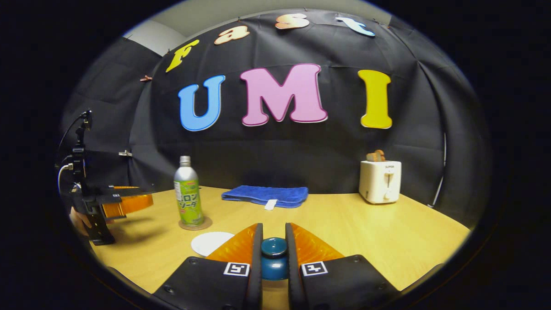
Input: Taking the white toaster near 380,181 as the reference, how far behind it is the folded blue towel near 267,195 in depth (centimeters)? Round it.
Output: 19
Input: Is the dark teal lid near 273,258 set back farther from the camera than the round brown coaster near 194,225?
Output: No
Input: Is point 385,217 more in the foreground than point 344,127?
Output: Yes
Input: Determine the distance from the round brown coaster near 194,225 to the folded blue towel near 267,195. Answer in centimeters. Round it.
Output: 34
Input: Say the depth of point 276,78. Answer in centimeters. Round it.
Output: 58
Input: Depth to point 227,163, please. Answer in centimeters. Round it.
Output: 73
